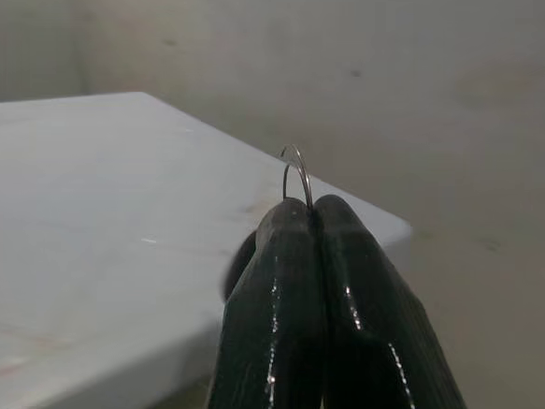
Estimate how far the point at (279, 60) lies from the point at (35, 113) in the physical scene.
Answer: Close to 53.6 cm.
depth check: the point at (334, 282) vs the point at (35, 113), which is farther
Answer: The more distant is the point at (35, 113).
the depth at the point at (102, 328)?
Answer: The depth is 23.3 cm.
If you stretched a string from the point at (72, 397) straight to the point at (102, 328), how long would it be?
Answer: Straight line: 4.4 cm.
what is distance of the point at (72, 397) to the camera
Answer: Roughly 19.5 cm.
Depth order question: does the point at (279, 60) come after the point at (347, 286) going away from the camera? Write 1 for yes and 0 for no.
Answer: 1
Depth to the point at (160, 27), please.
Answer: The point at (160, 27) sits about 95.0 cm away.
